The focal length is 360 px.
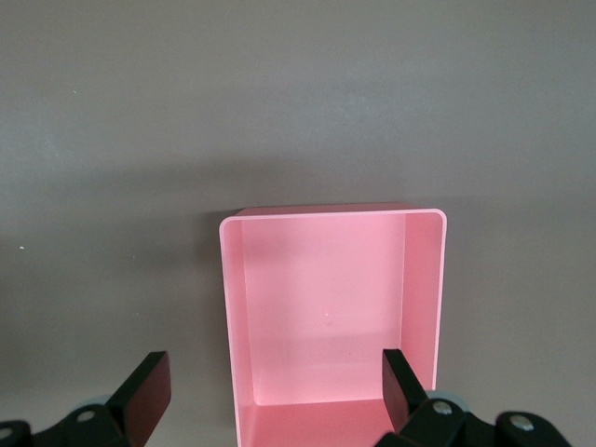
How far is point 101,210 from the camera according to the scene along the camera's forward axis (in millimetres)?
463

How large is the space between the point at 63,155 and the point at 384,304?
1.520 ft

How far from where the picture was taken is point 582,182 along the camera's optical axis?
48.2 cm

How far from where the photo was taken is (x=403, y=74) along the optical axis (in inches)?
17.43

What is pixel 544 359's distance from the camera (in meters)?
0.54

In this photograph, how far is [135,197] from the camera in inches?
18.16

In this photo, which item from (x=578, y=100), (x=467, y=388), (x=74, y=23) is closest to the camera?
(x=74, y=23)

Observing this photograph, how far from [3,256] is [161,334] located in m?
0.23

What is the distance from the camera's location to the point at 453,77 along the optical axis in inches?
17.55

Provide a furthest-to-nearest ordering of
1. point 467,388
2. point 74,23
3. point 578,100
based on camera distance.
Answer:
point 467,388, point 578,100, point 74,23

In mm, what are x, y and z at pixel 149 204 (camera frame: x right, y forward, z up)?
(-195, 464, 27)

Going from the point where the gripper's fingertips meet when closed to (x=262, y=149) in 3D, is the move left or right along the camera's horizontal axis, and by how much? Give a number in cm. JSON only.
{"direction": "left", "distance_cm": 3.7}

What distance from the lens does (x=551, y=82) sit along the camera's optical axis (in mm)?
452

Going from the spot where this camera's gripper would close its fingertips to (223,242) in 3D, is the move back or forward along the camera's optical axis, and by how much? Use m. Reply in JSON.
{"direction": "forward", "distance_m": 0.215}

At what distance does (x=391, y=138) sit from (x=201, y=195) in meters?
0.25

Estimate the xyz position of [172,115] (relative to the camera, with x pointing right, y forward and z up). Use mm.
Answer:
(-157, 441, 135)

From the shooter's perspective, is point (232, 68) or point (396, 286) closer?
point (232, 68)

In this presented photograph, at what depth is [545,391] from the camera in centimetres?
55.4

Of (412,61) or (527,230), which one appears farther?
(527,230)

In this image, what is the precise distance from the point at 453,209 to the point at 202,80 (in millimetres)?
363

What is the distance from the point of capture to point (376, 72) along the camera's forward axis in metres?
0.44

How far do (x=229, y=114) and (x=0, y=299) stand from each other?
15.71 inches

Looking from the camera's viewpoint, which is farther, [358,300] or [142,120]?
[358,300]

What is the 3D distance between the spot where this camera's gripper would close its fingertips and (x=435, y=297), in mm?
303

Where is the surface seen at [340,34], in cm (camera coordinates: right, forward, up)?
(4.8, 43.0, 22.8)

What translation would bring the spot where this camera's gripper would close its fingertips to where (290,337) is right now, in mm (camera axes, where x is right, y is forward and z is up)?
(-4, 351, -101)

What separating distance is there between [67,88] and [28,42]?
62 mm
